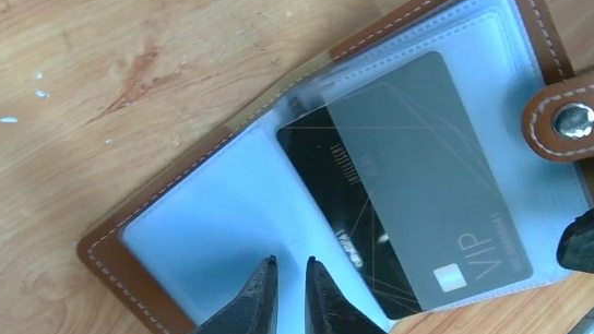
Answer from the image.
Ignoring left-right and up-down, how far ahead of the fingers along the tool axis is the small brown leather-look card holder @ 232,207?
~1 centimetre
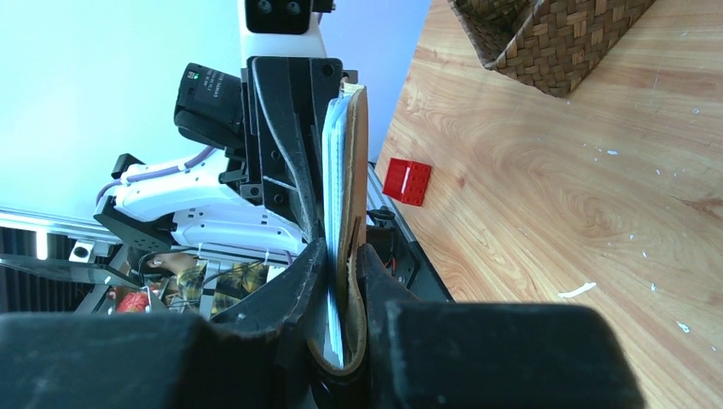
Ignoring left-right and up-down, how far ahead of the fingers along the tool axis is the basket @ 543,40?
~19 centimetres
